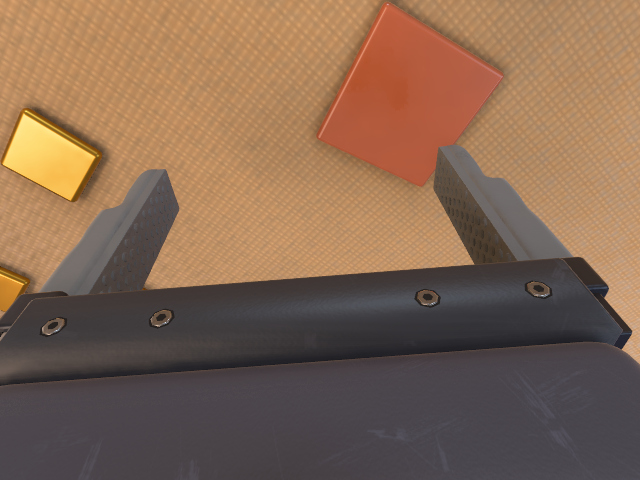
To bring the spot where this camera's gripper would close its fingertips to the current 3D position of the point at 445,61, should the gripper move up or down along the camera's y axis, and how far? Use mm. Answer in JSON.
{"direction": "up", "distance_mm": 58}

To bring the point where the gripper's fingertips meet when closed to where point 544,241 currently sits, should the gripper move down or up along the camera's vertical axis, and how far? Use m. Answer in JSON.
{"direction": "down", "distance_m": 0.026}

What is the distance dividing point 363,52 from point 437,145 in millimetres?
63

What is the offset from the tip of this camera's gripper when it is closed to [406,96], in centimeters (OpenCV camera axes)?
(5.0, -4.5, 2.8)

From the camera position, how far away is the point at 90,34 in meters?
0.173

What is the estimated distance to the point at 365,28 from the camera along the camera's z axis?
17.6 cm

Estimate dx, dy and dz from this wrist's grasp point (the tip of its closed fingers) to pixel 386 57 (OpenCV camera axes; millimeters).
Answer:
(38, -59, 17)

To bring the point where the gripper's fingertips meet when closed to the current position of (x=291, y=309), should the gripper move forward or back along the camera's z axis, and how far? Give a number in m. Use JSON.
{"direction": "back", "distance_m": 0.089}

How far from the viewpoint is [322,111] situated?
0.198 metres

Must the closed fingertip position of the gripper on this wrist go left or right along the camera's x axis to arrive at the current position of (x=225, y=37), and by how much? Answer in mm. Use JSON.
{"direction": "left", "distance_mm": 37}

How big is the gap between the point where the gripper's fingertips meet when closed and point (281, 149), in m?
0.056

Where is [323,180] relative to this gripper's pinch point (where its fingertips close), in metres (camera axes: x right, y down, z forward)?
(0.009, -0.009, 0.061)

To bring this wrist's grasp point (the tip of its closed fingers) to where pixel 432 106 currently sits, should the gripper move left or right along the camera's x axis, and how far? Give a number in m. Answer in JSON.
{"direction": "right", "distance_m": 0.064}

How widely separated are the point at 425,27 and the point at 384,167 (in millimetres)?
70

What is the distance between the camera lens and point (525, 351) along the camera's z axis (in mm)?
61

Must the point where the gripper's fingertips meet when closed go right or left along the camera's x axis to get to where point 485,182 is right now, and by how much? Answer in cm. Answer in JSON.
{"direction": "right", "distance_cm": 6.2}

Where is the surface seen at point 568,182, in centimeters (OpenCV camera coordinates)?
(14.9, -3.4, 22.9)

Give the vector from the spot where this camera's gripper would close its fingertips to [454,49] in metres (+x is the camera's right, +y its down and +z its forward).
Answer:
(0.069, -0.063, 0.016)

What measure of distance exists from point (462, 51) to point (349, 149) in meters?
0.070

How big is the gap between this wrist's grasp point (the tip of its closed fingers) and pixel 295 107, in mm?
55
